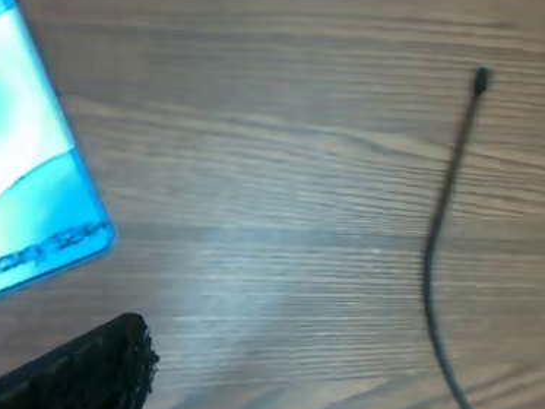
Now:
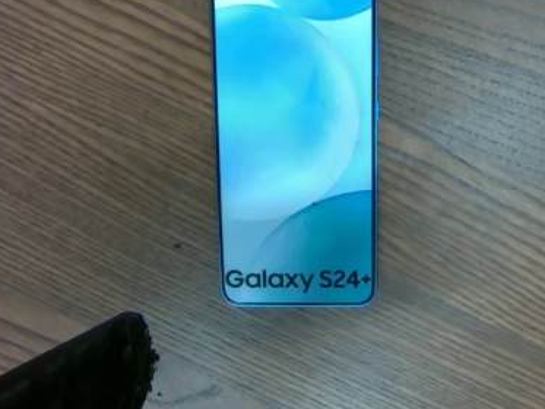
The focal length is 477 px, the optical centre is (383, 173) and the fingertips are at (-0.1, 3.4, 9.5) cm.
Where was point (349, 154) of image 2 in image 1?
[38, 126]
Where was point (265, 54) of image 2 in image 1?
out of view
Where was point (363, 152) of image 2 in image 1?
[51, 122]
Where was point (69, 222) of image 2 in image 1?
out of view
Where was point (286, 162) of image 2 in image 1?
out of view
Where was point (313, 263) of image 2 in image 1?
[40, 231]
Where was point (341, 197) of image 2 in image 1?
[46, 164]
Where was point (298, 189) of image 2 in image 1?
out of view
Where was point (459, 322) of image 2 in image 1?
[211, 237]
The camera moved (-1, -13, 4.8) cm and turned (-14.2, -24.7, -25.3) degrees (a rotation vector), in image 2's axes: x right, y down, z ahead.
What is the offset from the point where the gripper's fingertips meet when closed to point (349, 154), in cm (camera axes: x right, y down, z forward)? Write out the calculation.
In image 1: (38, 126)
Lens distortion: small
With the camera's turn undone = (38, 126) rotated by (14.2, 24.7, 25.3) degrees = (339, -69)
Shift in y = -69 - 154 = -223 px
Pixels from centre = -69 - 173 = -242 px
Depth = (focal length * move down - pixels from centre * move ahead) / shift = (477 * (-13) - (-242) * 4.8) / (-223) = (-6201 - (-1161.6)) / (-223) = -5039.4 / (-223) = 22.6 cm
Right of the camera = (x - centre x) * depth / focal length = (349 - 383) * 22.6 / 477 = -1.6 cm
Down from the camera = (y - centre y) * depth / focal length = (154 - 173) * 22.6 / 477 = -0.9 cm
From the fingertips = (right, down, depth) - fingertips = (-1.6, -0.9, 22.6) - (-0.1, 3.4, 9.5) = (-1.5, -4.3, 13.1) cm
Would closing now pinch that exact spot? no
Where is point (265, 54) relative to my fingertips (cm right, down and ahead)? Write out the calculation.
In image 1: out of view, so can't triangulate
Depth: about 21.8 cm
Right of the camera = (x - centre x) * depth / focal length = (265 - 383) * 21.8 / 477 = -5.4 cm
Down from the camera = (y - centre y) * depth / focal length = (54 - 173) * 21.8 / 477 = -5.4 cm
From the fingertips = (right, down, depth) - fingertips = (-5.4, -5.4, 21.8) - (-0.1, 3.4, 9.5) = (-5.3, -8.8, 12.3) cm
Would closing now pinch that exact spot? no
